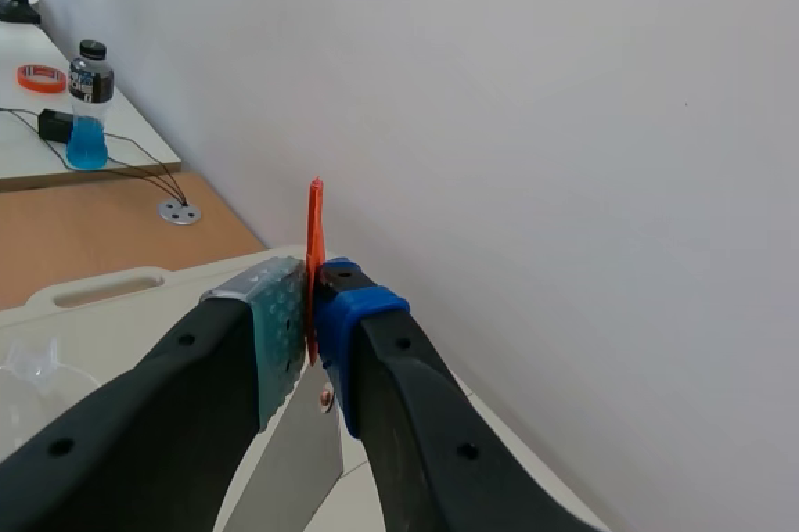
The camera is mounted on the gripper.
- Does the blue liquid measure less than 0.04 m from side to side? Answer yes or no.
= no
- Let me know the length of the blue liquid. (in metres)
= 0.091
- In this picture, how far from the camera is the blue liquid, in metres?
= 0.975
